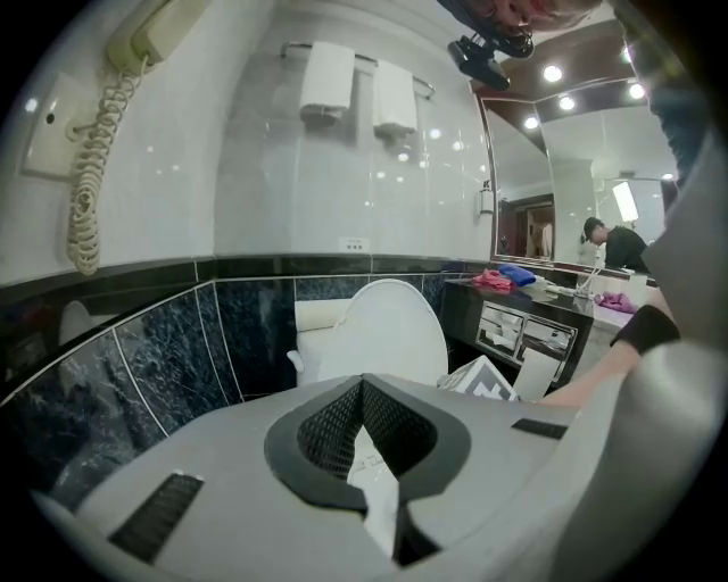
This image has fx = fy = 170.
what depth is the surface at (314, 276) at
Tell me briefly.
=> The surface at (314, 276) has a depth from the camera of 0.484 meters.
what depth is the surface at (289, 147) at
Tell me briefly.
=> The surface at (289, 147) has a depth from the camera of 0.381 meters.
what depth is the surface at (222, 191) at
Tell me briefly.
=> The surface at (222, 191) has a depth from the camera of 0.346 meters.
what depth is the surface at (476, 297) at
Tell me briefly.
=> The surface at (476, 297) has a depth from the camera of 0.547 meters.
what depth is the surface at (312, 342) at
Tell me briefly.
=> The surface at (312, 342) has a depth from the camera of 0.395 meters.
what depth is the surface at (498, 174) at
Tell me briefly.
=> The surface at (498, 174) has a depth from the camera of 0.678 meters.
